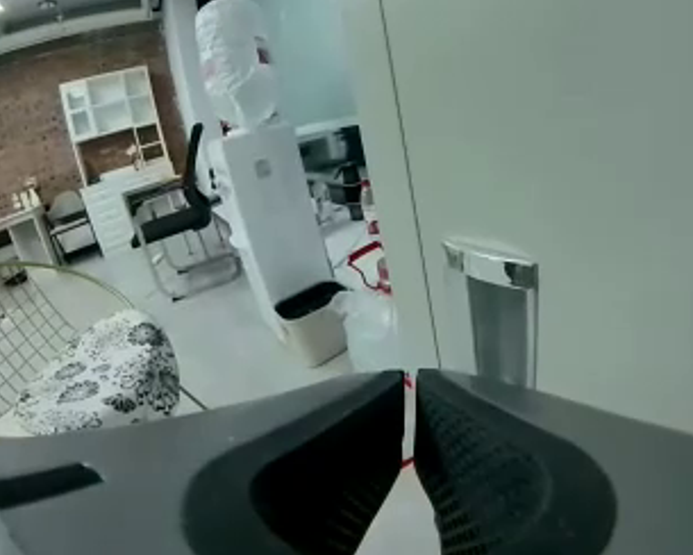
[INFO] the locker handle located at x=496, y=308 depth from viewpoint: 13.2 cm
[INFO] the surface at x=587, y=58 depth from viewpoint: 5.8 cm
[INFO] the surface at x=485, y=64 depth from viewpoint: 8.3 cm
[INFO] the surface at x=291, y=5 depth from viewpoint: 150.0 cm
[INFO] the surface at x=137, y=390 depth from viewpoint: 66.9 cm
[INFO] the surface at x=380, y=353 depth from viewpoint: 78.8 cm
